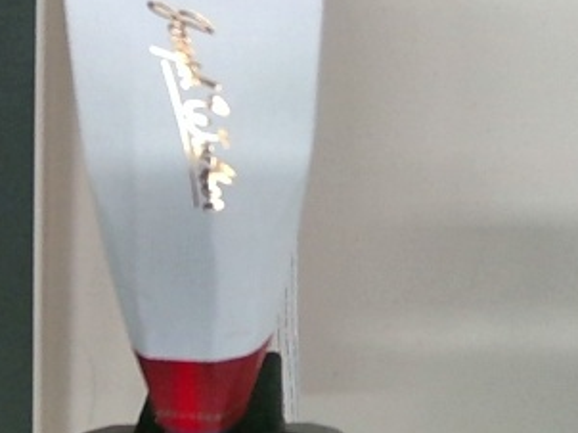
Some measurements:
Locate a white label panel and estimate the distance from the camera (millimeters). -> (x=194, y=60), 104 millimeters
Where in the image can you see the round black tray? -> no round black tray in view
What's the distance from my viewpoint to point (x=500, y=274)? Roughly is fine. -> 269 millimeters
